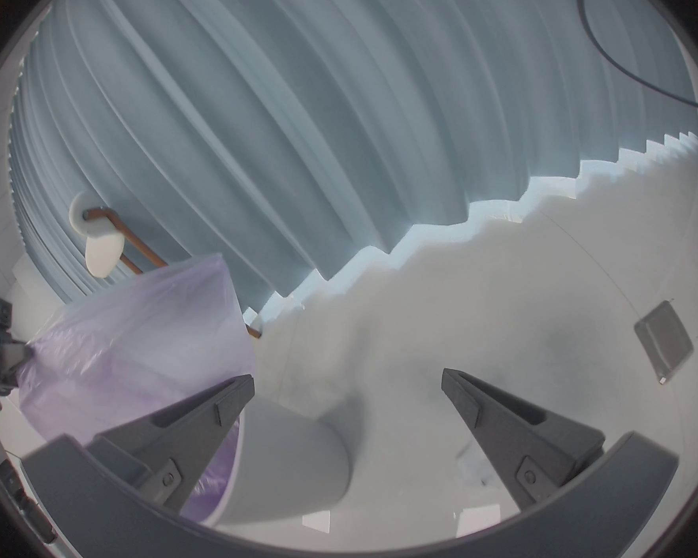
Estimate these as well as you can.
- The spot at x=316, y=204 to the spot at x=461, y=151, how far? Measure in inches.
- 15.9 inches.
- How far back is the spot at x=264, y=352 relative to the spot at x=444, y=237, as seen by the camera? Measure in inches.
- 4.1 inches.
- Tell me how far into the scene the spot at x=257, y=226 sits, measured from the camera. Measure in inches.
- 23.8 inches.
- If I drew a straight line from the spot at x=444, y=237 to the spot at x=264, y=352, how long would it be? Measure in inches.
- 26.5 inches.
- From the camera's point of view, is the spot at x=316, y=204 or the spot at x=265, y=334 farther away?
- The spot at x=265, y=334.
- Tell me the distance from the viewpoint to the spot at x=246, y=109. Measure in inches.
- 14.9 inches.
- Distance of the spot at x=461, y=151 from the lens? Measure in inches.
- 16.1 inches.
